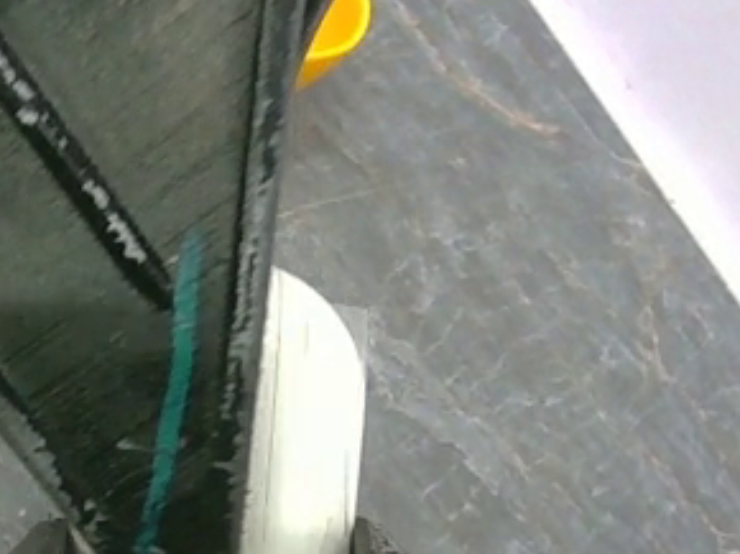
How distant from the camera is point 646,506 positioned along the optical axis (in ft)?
1.589

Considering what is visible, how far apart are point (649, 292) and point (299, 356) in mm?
477

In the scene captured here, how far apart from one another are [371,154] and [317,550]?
412 millimetres

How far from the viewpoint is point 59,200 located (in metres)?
0.105

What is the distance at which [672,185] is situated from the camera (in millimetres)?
659

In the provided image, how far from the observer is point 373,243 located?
0.492 meters

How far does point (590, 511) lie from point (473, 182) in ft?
0.620

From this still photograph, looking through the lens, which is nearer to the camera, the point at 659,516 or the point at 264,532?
the point at 264,532

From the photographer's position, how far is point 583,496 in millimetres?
466

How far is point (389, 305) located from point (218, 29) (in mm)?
370

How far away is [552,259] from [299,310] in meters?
0.434

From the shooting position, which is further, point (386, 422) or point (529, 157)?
point (529, 157)

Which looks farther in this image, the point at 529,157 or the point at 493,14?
the point at 493,14

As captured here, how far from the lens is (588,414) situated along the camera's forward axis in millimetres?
499

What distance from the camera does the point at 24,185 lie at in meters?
0.104

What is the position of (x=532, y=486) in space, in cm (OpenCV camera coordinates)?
(7.2, 9.4, 45.4)

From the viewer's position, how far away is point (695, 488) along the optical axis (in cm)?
50.8

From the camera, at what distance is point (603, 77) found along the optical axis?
0.689 m

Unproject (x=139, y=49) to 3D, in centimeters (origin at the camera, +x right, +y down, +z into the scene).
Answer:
(-2.4, -2.3, 10.5)

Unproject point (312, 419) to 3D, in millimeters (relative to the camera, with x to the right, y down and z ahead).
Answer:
(-8, 19, 130)

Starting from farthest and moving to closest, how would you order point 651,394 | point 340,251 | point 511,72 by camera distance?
point 511,72, point 651,394, point 340,251

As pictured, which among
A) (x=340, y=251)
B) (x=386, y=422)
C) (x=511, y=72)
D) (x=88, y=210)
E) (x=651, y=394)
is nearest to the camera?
(x=88, y=210)
